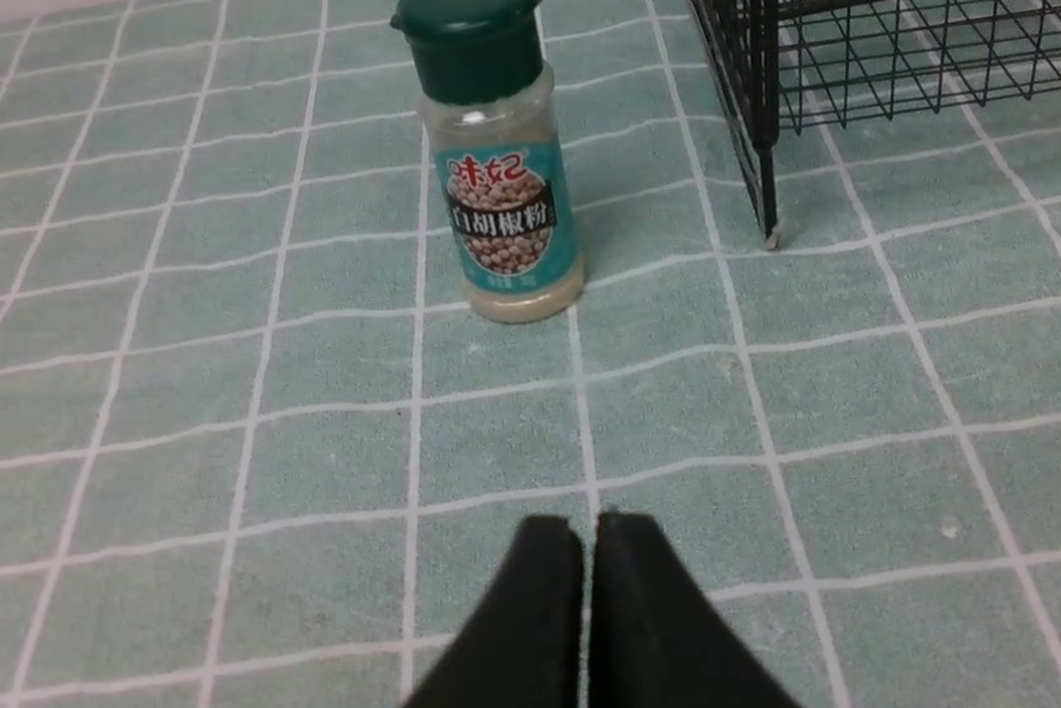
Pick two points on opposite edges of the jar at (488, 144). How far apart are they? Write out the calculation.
Physical size ≈ 3.5 cm
Endpoints: (433, 159), (556, 126)
Apparent size = sqrt((556 - 433)^2 + (159 - 126)^2) = 127 px
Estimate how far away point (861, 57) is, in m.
0.430
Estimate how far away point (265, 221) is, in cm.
40.3
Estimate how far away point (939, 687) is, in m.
0.245
